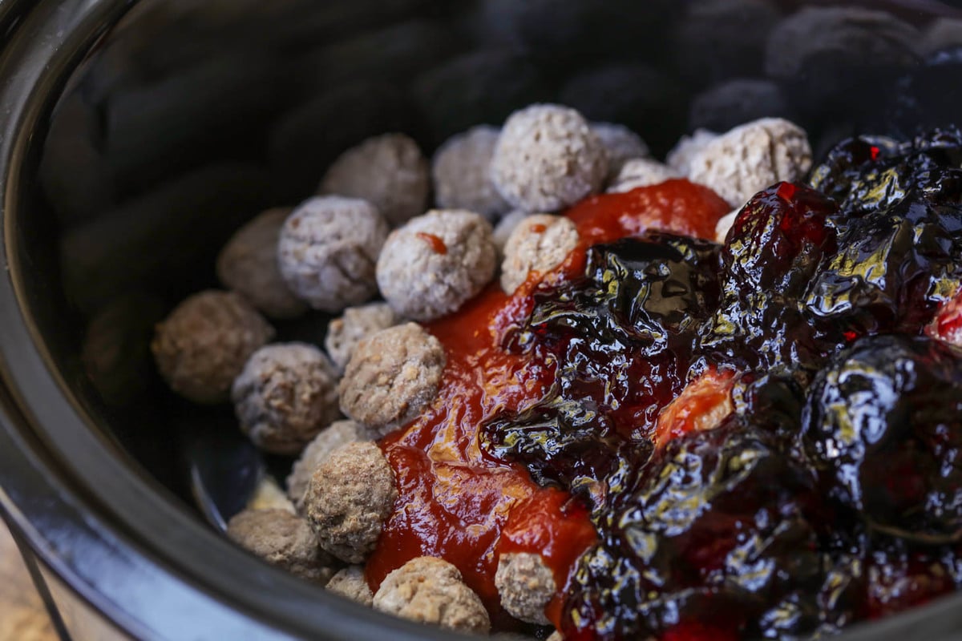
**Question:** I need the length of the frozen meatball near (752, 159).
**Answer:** End to end, the frozen meatball near (752, 159) spans about 2.7 centimetres.

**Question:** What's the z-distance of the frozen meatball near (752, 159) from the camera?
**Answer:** The frozen meatball near (752, 159) has a depth from the camera of 31.6 centimetres.

